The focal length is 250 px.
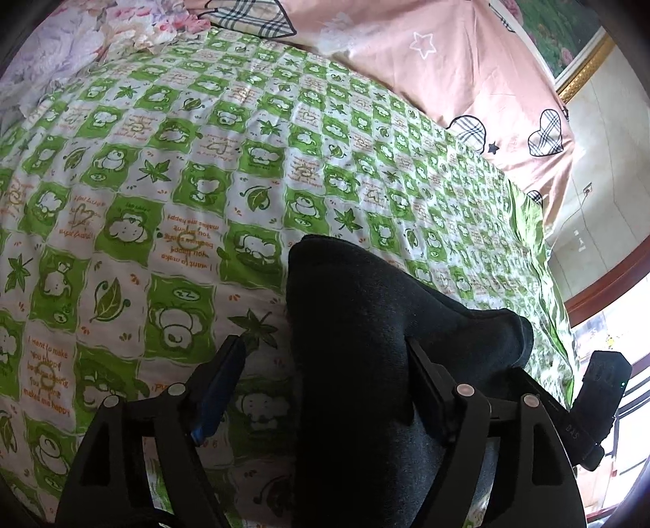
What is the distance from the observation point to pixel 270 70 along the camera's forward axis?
0.26 metres

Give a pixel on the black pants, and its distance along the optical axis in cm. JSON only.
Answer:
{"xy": [358, 325], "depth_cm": 10.1}

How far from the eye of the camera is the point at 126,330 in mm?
95

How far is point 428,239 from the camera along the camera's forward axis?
266 mm

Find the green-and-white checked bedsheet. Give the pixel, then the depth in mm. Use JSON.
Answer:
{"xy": [171, 171], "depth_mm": 146}

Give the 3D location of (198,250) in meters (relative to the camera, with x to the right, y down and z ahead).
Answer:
(-0.072, -0.012, 0.136)

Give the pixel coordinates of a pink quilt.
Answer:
(439, 57)

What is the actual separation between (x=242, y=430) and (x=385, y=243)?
0.631 feet

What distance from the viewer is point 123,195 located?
0.12 metres

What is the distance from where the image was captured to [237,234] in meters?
0.15

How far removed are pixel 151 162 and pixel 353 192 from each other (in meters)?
0.19

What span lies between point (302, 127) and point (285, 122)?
0.02 m

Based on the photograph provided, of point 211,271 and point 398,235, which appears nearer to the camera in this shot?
point 211,271

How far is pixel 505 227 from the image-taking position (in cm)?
47.7

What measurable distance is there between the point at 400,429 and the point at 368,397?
0.74 inches

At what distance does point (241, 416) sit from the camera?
0.348 ft

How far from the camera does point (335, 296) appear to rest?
0.359 feet

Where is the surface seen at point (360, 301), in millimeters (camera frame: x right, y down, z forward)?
(17, 13, 107)

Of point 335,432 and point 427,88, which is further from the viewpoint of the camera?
point 427,88

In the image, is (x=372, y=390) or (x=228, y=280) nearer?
(x=372, y=390)
